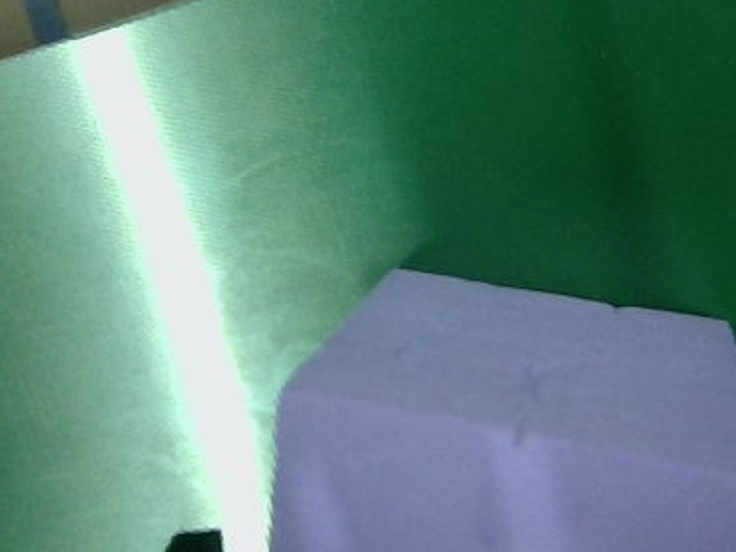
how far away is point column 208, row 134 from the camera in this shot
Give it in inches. 6.6
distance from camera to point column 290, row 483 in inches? 5.2
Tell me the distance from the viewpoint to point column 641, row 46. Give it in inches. 5.7
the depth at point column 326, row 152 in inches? 6.5
